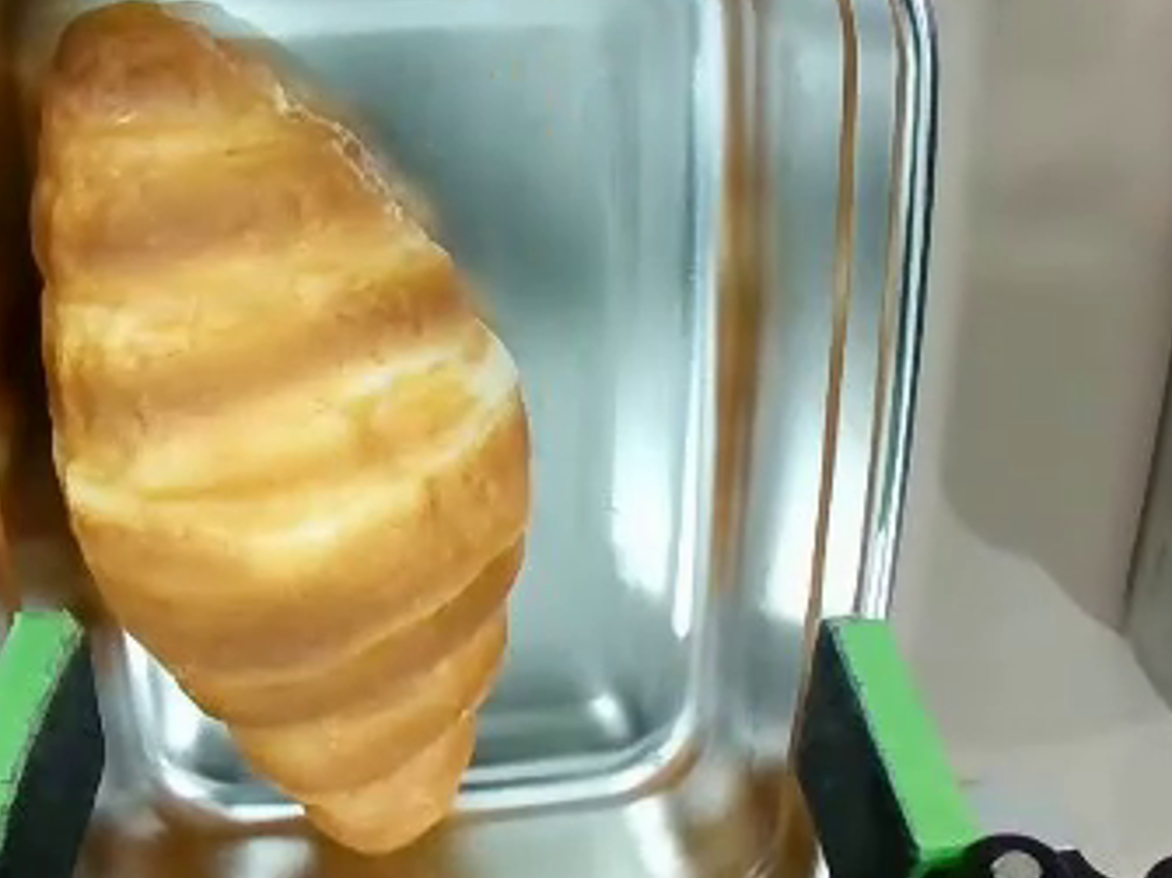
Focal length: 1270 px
Suppose the image is mirrored across its horizontal midline. Is the croissant then left or right of centre?
Left
Which thirds line would the croissant have to cross the centre of the frame to reach: left or right?
Right
